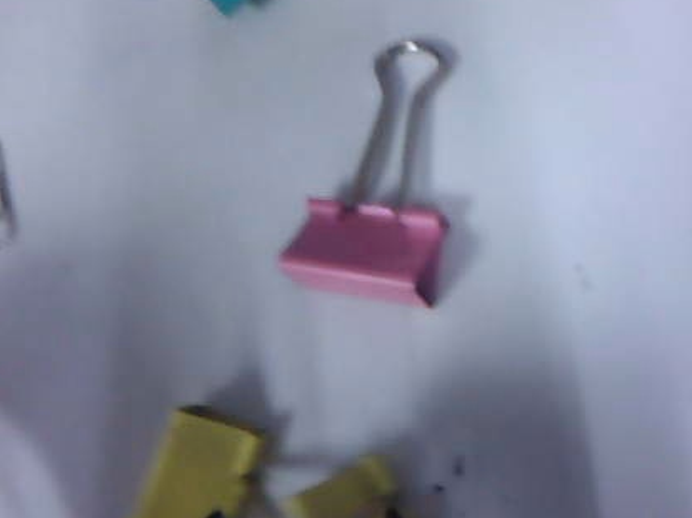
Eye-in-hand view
excess range of point (4, 463) relative to point (200, 460) - 1 inch.
point (4, 463) to point (75, 134) straight line - 3 inches.
depth of point (37, 174) - 7 inches.
point (132, 323) depth from viewpoint - 6 inches.
measured depth of point (257, 127) - 6 inches.
